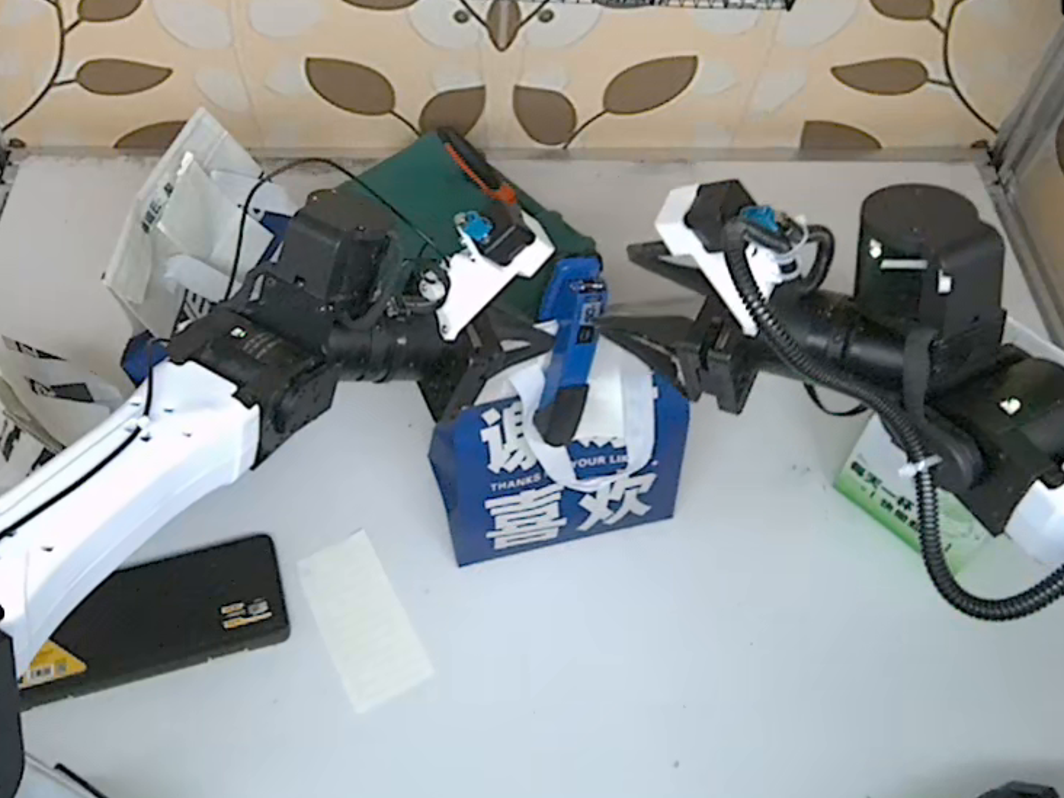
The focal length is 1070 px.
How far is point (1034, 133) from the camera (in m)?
1.205
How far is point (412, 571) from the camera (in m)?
0.913
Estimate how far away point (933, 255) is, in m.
0.535
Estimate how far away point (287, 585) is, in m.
0.906
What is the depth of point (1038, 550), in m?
0.520
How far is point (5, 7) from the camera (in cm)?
111.7
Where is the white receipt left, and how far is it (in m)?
(378, 650), 0.881 m
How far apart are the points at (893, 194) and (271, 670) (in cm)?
60.8
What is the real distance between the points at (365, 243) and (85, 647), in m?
0.455
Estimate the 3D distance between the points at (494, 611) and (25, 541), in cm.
50.9
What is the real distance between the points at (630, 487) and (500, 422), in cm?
13.7
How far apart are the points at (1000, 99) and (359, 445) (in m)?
0.821
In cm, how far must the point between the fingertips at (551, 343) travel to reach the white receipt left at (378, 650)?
31.1
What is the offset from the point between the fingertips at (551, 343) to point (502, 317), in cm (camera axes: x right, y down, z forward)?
-3.8, -2.1, -3.7
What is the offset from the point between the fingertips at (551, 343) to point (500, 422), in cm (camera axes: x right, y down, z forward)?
-3.3, 6.6, 6.0
